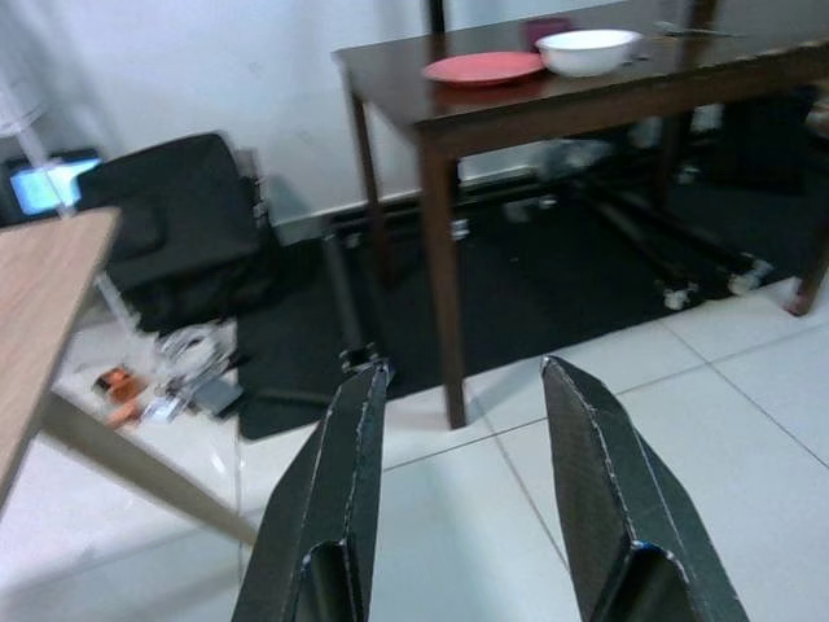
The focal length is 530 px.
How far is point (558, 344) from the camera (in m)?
1.230
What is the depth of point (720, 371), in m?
1.131
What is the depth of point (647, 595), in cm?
7.0
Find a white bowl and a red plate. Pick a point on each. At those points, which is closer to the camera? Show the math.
White bowl: at (577, 52), depth ≈ 79.3 cm
Red plate: at (490, 68), depth ≈ 87.7 cm
Depths: 79.3 < 87.7
Answer: white bowl
